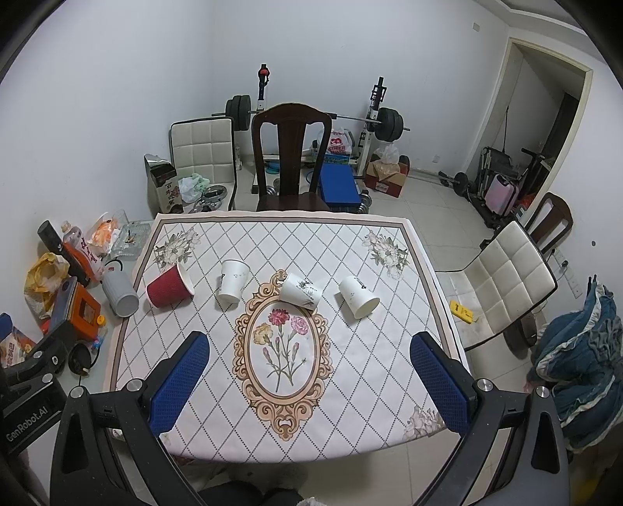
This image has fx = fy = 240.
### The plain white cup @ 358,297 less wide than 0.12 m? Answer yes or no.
Yes.

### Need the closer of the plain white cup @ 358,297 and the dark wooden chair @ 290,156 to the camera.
The plain white cup.

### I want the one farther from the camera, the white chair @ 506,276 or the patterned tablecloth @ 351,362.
The white chair.

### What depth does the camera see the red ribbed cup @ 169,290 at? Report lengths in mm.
Approximately 494 mm.

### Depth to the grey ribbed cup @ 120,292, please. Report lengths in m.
Approximately 0.451 m.

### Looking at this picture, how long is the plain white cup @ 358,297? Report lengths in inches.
Approximately 4.1 in.

